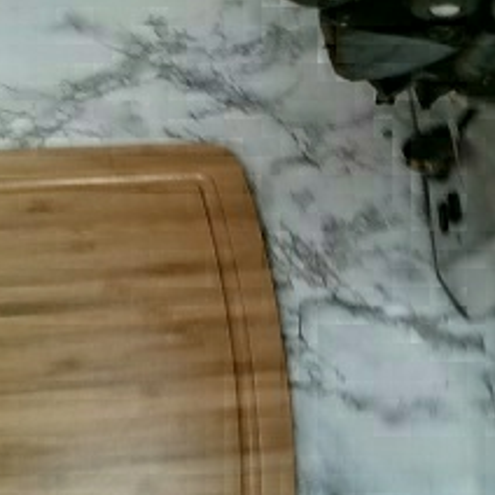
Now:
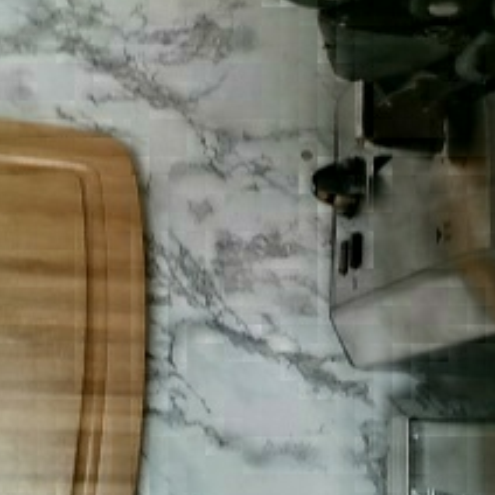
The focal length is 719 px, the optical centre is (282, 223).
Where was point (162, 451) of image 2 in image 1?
[308, 420]
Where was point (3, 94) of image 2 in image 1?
[118, 124]
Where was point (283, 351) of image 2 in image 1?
[399, 315]
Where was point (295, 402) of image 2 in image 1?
[419, 358]
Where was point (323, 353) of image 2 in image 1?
[436, 313]
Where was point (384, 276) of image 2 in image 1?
[486, 224]
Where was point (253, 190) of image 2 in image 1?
[346, 174]
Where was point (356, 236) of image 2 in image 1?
[451, 197]
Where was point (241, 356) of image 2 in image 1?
[362, 325]
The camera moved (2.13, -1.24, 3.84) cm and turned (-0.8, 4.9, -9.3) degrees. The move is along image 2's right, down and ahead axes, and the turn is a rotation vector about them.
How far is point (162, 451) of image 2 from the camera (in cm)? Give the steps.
In image 1: (308, 420)
Lens distortion: small
With the camera's turn undone = (308, 420) rotated by (0.8, -4.9, 9.3) degrees = (215, 406)
Shift in x = 215 − 162 = 53 px
Pixels from centre = 215 − 282 = -67 px
Depth = (focal length × move right − pixels from centre × move ahead) / shift = (719 × 2.13 − (-67) × 3.84) / 53 = (1531.47 − (-257.28)) / 53 = 1788.75 / 53 = 33.8 cm
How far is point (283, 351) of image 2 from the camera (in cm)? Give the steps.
In image 1: (399, 315)
Lens distortion: small
With the camera's turn undone = (399, 315) rotated by (0.8, -4.9, 9.3) degrees = (321, 317)
Shift in x = 321 − 283 = 38 px
Pixels from centre = 321 − 282 = 39 px
Depth = (focal length × move right − pixels from centre × move ahead) / shift = (719 × 2.13 − 39 × 3.84) / 38 = (1531.47 − 149.76) / 38 = 1381.71 / 38 = 36.4 cm
